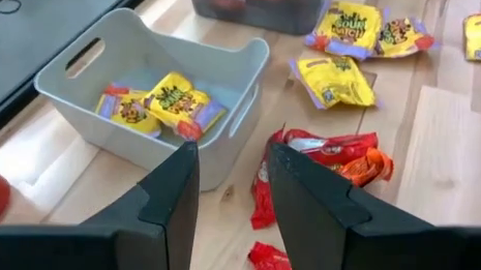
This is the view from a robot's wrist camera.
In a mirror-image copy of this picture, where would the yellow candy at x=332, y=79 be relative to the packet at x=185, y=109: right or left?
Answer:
Left
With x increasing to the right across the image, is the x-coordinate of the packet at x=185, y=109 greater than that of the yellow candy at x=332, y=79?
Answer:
No
